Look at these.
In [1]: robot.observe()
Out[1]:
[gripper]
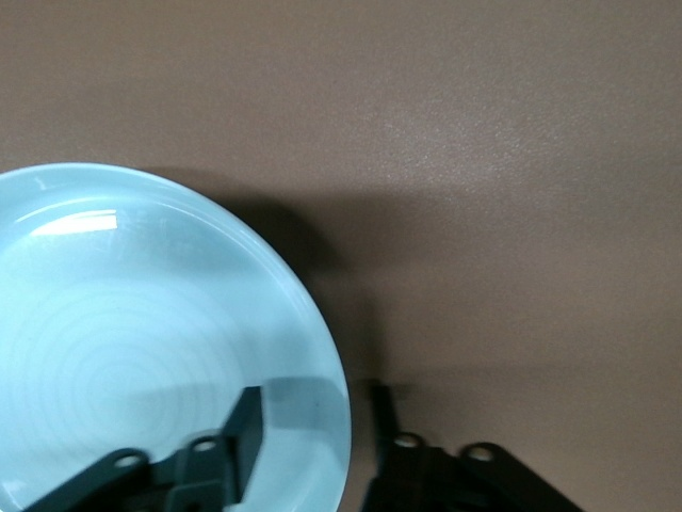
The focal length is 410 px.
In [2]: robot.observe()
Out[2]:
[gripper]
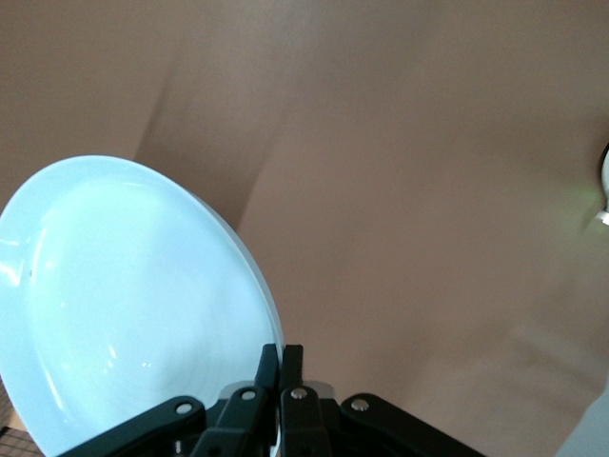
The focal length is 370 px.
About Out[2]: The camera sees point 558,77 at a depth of 54.7 cm.
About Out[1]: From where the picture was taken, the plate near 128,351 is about 16.5 cm away.
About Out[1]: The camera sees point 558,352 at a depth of 15.5 cm.
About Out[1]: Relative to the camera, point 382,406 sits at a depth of 14.1 cm.
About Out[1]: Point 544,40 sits 14.0 cm from the camera.
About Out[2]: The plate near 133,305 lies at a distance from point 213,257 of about 6.0 cm.
